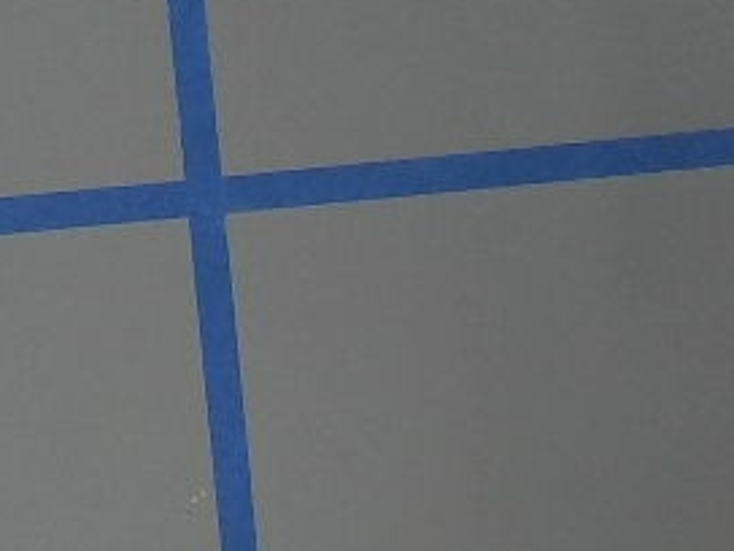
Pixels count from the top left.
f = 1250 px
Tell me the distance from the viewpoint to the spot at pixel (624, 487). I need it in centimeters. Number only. 34.5
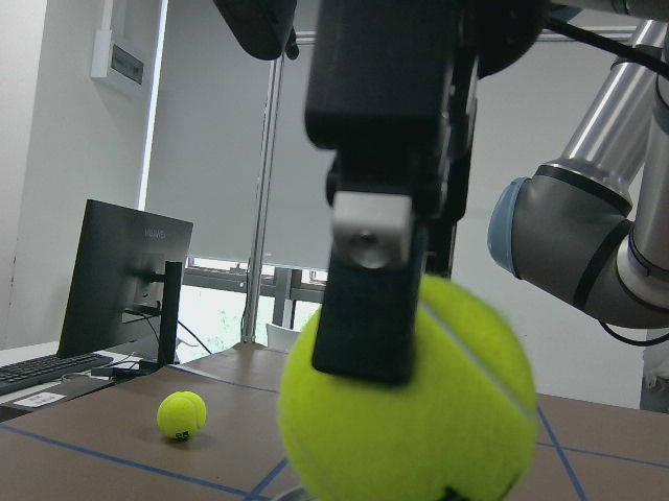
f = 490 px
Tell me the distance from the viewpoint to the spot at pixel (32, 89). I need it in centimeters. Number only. 210.9
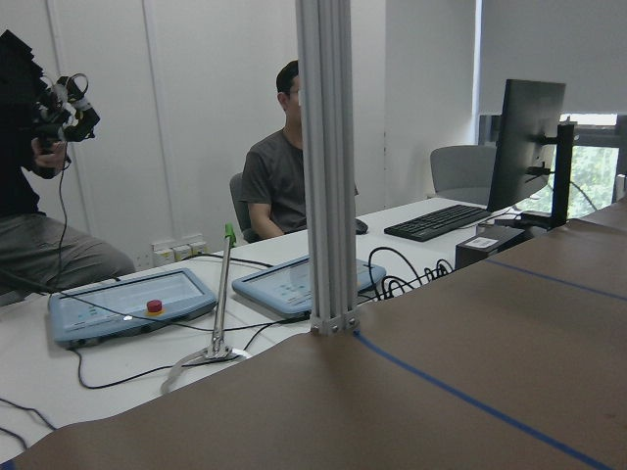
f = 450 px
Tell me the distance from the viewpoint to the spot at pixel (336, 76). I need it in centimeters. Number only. 55.2
